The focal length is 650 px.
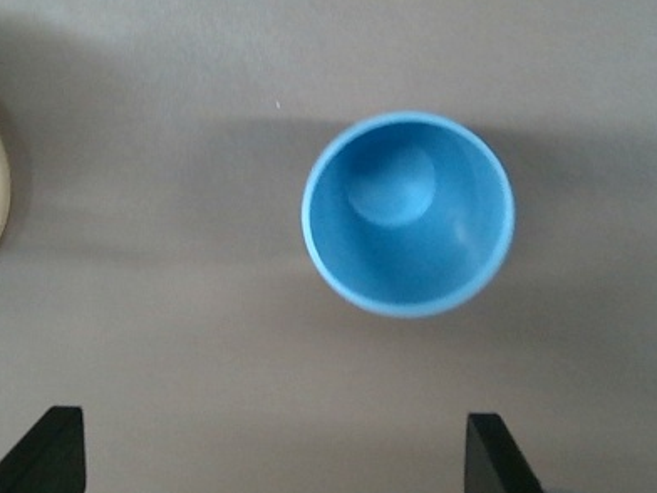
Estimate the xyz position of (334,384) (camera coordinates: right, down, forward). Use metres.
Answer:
(0.003, 0.078, 0.374)

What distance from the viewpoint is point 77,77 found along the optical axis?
0.339 metres

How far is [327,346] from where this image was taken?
1.212 ft

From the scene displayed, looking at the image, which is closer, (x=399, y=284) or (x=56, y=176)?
(x=399, y=284)

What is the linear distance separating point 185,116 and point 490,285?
189mm

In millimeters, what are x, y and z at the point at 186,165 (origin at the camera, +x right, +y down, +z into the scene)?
(-77, -44, 348)

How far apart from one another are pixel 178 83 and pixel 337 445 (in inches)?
8.75

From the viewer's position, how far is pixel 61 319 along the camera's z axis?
0.370 metres

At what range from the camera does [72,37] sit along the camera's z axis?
33.4cm

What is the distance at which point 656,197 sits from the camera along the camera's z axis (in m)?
0.344

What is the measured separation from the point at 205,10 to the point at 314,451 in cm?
25.3

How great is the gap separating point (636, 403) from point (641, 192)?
0.392 feet

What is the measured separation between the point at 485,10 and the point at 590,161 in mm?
96

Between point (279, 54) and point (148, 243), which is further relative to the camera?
point (148, 243)

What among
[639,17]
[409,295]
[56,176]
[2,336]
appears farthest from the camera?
[2,336]

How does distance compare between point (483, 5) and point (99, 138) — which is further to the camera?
point (99, 138)

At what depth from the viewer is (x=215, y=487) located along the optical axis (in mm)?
391

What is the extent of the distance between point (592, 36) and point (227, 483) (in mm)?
321

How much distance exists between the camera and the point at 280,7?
32.8cm

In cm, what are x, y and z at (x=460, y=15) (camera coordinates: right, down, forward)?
(6.7, -11.8, 32.6)

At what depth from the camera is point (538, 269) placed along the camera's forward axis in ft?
1.165

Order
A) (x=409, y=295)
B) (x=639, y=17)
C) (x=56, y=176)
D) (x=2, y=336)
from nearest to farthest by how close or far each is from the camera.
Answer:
1. (x=409, y=295)
2. (x=639, y=17)
3. (x=56, y=176)
4. (x=2, y=336)

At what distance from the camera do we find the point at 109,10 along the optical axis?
33.0 centimetres
